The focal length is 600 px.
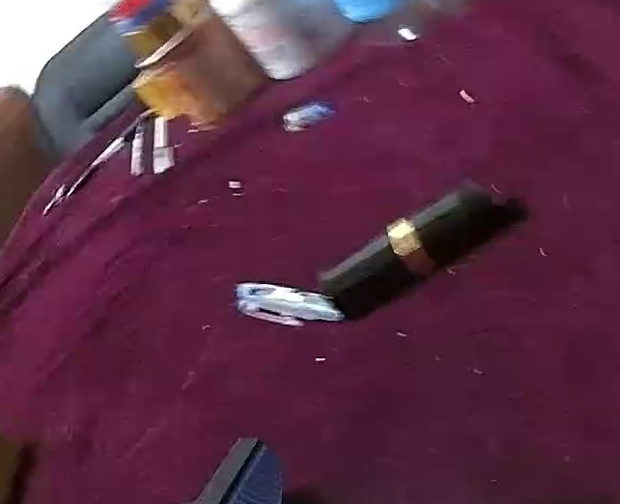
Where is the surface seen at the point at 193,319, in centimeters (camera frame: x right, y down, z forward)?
(-6.3, 3.5, 31.5)

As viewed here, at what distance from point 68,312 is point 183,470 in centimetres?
25.6

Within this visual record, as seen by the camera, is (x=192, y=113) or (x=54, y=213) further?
(x=54, y=213)

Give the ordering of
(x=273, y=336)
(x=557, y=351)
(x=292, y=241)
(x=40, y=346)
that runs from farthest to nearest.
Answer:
(x=40, y=346) > (x=292, y=241) > (x=273, y=336) > (x=557, y=351)

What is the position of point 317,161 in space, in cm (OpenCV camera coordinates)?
(0.3, -5.1, 33.8)

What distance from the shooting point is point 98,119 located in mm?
1649

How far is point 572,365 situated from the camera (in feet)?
0.527

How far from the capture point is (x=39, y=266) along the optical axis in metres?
0.587

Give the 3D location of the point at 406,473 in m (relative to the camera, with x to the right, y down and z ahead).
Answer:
(0.028, 0.069, 0.175)

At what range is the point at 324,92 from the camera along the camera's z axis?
1.296 ft

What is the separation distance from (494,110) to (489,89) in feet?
0.064

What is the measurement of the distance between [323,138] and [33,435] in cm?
27.7

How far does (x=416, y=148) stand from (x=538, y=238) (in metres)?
0.101

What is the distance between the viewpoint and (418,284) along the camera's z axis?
224 mm

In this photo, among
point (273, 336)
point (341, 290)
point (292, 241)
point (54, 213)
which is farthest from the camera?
point (54, 213)

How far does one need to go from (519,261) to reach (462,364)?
1.70 inches

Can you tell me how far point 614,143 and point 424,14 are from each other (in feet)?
0.654

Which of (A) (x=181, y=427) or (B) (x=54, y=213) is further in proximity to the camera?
(B) (x=54, y=213)

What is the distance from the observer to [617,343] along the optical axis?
6.11 inches

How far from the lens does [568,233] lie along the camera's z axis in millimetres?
193

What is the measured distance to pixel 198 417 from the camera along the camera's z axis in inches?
10.27

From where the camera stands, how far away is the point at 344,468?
19.1cm

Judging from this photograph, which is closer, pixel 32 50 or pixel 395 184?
pixel 395 184
